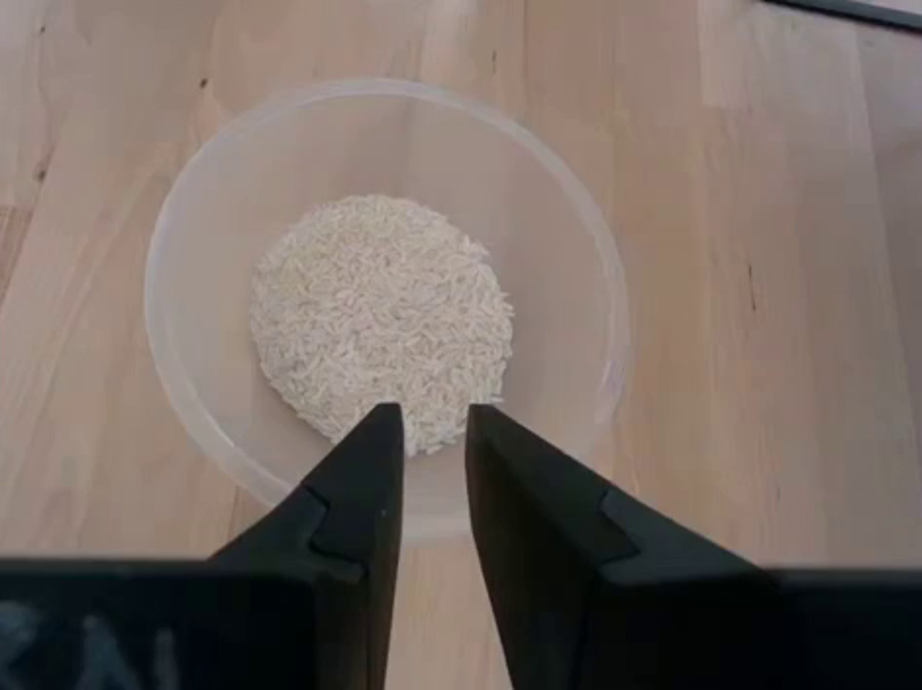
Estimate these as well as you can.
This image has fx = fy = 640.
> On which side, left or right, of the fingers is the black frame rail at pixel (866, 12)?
Hmm, right.
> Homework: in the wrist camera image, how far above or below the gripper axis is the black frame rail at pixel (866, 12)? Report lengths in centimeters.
Approximately 10.1 cm up.
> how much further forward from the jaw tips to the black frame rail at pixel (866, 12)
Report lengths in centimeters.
29.3 cm or so.
